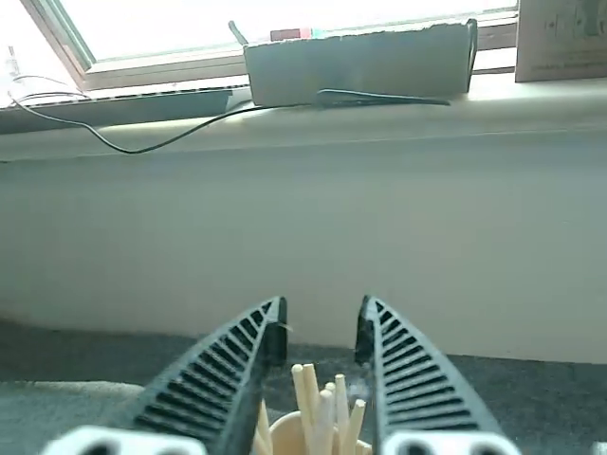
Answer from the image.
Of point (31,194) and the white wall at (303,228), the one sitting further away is point (31,194).
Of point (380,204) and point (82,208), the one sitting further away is point (82,208).
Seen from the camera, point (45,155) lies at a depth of 18 inches.
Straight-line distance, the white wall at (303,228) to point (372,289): 4 inches.
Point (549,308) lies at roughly 16 inches from the camera.
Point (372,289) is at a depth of 18 inches.
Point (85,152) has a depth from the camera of 17 inches.
